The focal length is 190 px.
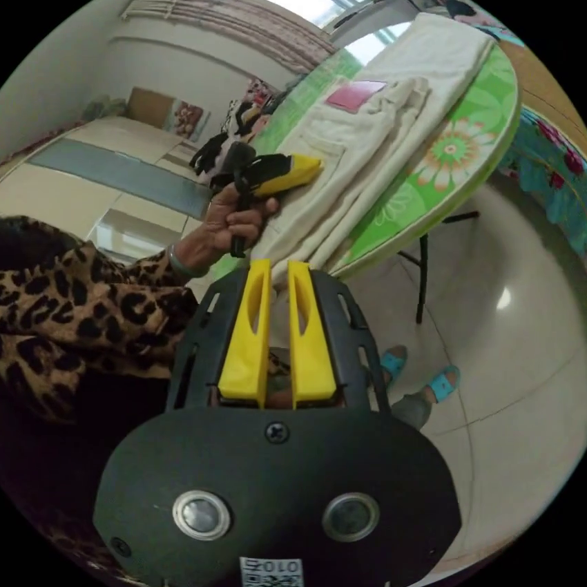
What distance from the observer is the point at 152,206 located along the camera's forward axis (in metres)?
0.867

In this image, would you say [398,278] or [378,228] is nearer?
[378,228]

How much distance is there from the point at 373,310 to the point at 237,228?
1.025 meters

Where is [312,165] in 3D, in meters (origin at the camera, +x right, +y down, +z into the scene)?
(0.025, -0.154, 0.203)

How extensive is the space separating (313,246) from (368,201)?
71 millimetres

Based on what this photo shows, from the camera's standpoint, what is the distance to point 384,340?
3.272 feet

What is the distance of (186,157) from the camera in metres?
1.360

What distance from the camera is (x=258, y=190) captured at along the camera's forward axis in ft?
0.789

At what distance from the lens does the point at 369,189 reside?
6.22 inches

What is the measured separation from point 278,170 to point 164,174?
1.426m

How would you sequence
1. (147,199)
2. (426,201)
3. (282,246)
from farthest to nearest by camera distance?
(147,199), (282,246), (426,201)

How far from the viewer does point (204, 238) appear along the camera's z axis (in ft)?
0.912

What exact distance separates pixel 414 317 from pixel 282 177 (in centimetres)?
101.4

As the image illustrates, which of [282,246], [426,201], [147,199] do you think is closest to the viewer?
[426,201]

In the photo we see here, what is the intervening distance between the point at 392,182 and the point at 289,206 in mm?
138

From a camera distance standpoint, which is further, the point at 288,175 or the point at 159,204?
the point at 159,204

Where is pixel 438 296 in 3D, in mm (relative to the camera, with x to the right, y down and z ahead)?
(753, 20, 845)

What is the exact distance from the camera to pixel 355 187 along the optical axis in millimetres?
167

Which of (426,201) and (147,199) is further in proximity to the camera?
(147,199)

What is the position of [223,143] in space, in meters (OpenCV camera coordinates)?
(-0.506, -1.116, 1.121)

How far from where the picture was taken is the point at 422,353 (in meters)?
0.843

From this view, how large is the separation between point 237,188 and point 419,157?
222 mm

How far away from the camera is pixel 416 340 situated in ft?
2.899
